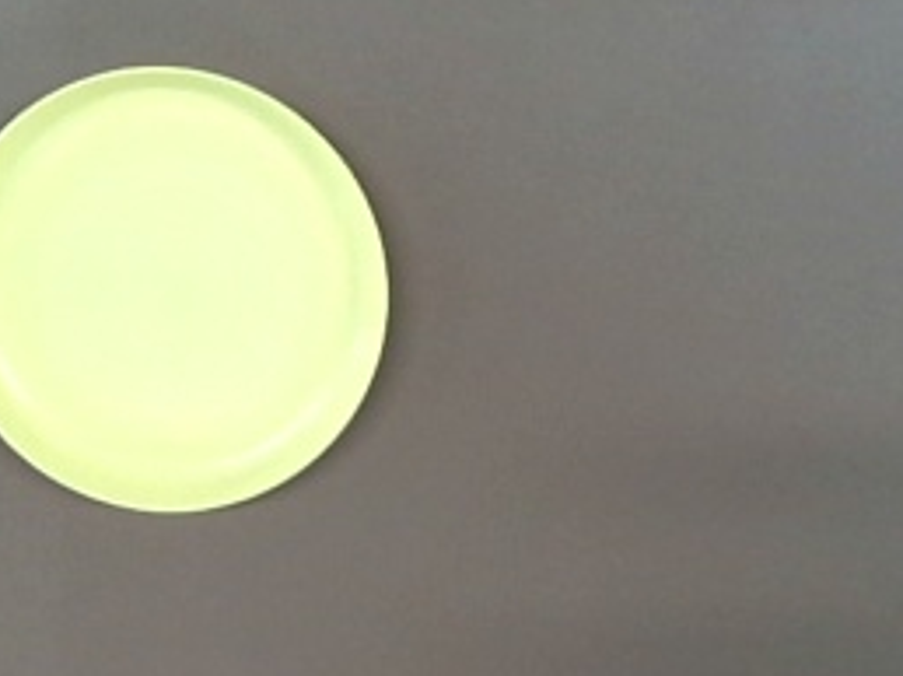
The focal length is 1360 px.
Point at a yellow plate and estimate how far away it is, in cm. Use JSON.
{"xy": [162, 253], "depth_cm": 57.1}
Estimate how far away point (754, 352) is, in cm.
59.5
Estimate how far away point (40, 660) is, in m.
0.625
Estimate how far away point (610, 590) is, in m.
0.626
